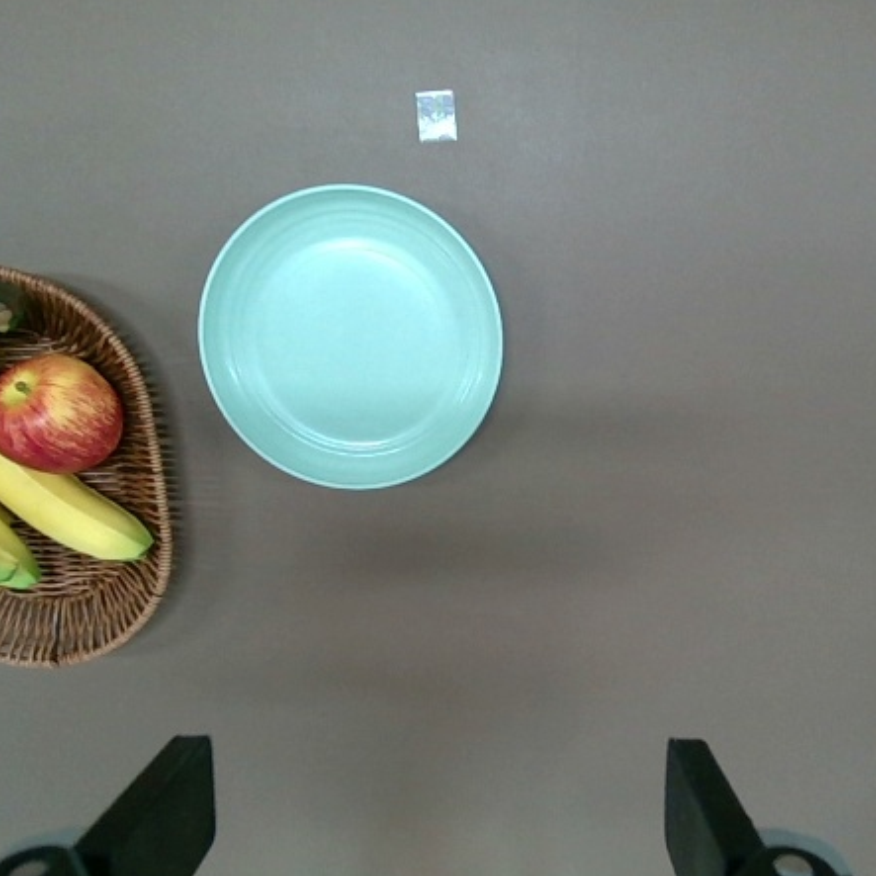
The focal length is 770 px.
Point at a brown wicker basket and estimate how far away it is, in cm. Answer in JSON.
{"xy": [86, 606], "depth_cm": 56.1}
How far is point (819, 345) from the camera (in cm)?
53.1
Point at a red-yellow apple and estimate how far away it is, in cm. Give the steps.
Pixel: (52, 416)
Opposite edges: (51, 354), (51, 471)
Size in the image = 471 - 354 = 117 px
True size ~ 7.3 cm
Depth = focal length * true size / size in the image = 770 * 7.3 / 117 = 48.0 cm
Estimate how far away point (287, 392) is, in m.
0.527
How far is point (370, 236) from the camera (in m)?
0.502
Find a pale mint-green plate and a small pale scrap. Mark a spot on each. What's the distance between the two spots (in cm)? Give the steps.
Pale mint-green plate: pixel (350, 319), depth ~ 51.7 cm
Small pale scrap: pixel (438, 121), depth ~ 48.8 cm
Offset across the image ~ 13.5 cm
Depth offset = 51.7 - 48.8 = 2.9 cm
Straight-line distance = sqrt(offset across the image**2 + depth offset**2) = sqrt(13.5**2 + 2.9**2) = 13.8 cm
